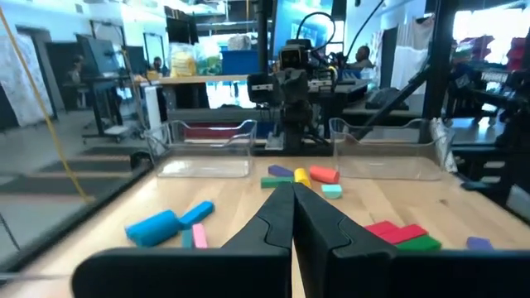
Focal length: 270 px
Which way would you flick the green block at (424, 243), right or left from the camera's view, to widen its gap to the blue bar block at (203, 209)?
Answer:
right
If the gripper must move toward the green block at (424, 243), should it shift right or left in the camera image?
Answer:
right
